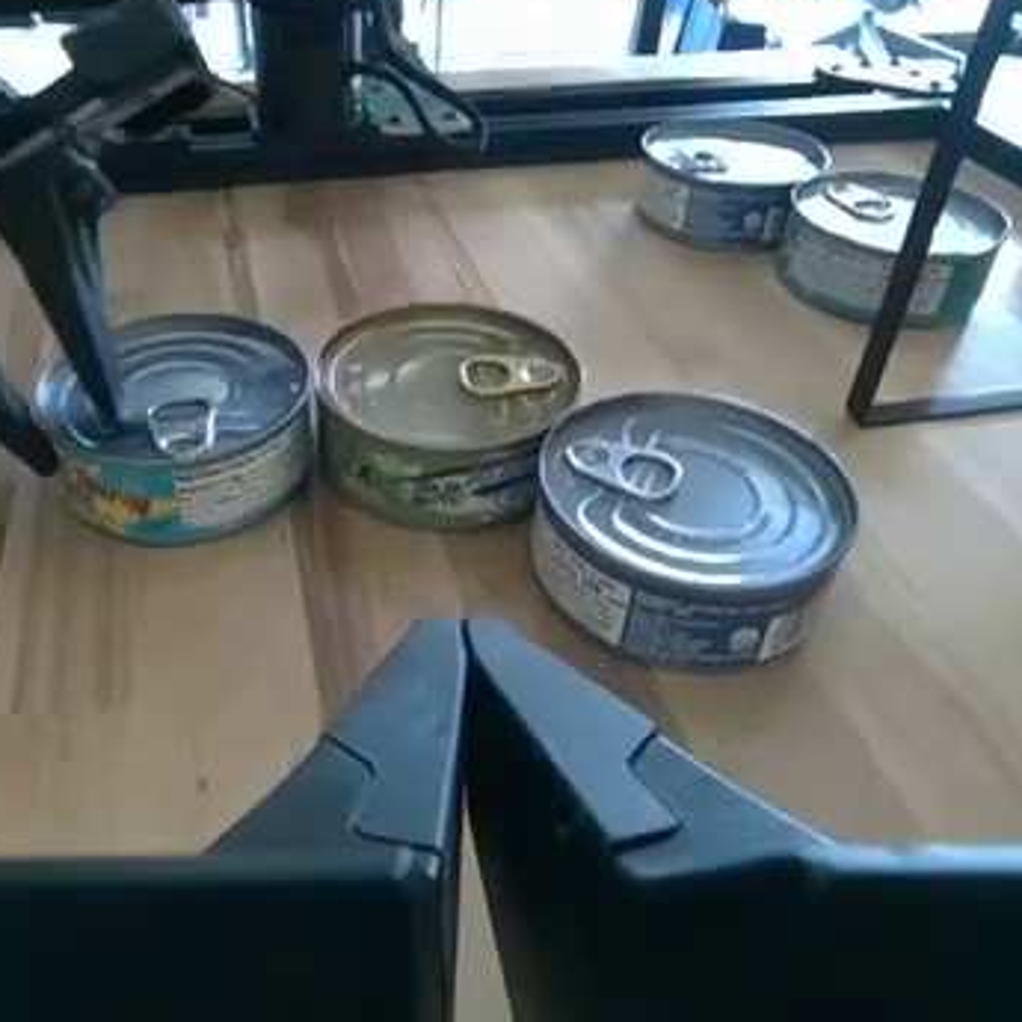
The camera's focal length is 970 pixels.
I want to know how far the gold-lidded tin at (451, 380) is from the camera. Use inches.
12.1 in
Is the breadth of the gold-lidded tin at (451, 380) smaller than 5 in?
Yes
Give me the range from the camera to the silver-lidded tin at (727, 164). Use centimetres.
45.0 cm
